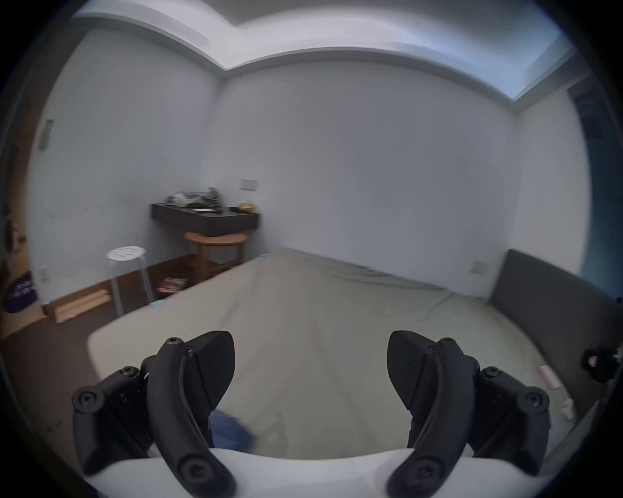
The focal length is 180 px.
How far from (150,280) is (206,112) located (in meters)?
1.94

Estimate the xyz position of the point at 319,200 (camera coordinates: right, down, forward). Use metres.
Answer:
(0.064, -0.403, 1.457)

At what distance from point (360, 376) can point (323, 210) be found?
1.22 meters

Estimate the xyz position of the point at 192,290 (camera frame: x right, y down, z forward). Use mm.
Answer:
(-542, 186, 711)

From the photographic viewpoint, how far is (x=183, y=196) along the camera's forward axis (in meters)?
1.35

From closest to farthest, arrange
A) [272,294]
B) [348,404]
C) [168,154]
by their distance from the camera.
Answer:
[348,404] < [272,294] < [168,154]

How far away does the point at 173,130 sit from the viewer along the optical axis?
1267 mm

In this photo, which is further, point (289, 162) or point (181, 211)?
point (289, 162)

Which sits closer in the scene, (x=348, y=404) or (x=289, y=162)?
(x=348, y=404)

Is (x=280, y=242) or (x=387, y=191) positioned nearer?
(x=387, y=191)

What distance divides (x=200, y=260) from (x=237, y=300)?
55.1cm

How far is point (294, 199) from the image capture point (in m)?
1.52

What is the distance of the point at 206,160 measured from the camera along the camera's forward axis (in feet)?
5.76

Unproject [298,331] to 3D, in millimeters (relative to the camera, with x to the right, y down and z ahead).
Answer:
(-51, 303, 642)

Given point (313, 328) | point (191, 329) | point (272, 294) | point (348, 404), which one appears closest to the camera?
point (348, 404)

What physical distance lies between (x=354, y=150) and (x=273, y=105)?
37.64 inches

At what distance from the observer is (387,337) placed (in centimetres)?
69.0

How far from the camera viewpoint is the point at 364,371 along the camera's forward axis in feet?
1.62

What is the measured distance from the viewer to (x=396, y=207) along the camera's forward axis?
4.220 feet

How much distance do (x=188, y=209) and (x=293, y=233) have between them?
0.94m

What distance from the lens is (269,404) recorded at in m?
0.34

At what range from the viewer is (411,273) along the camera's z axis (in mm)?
1332

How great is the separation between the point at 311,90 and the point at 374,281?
1769 millimetres
